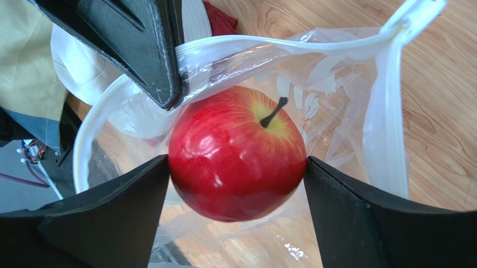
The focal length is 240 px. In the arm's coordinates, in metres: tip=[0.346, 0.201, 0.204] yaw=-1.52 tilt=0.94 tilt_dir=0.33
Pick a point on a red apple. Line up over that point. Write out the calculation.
Red apple: pixel (235, 153)
Going straight down, the gripper lands at: (234, 160)
Offset right in the image ≈ 0.013 m
Offset up in the image ≈ 0.007 m
Image right, in the arm's axes = (cos(yaw), sin(yaw)) = (cos(-1.52), sin(-1.52)) = (0.051, -0.999)
Image up, in the arm's axes = (-sin(yaw), cos(yaw)) = (0.999, 0.051)
Move = offset right · image right + offset up · image up = 0.013 · (0.051, -0.999) + 0.007 · (0.999, 0.051) = (0.008, -0.013) m
Goal = tip + move = (0.346, 0.201) + (0.008, -0.013) = (0.354, 0.188) m
Distance to move = √(0.008² + (-0.013)²) = 0.015 m
Lined up before moving (within 0.02 m)? 0.015 < 0.02, so yes
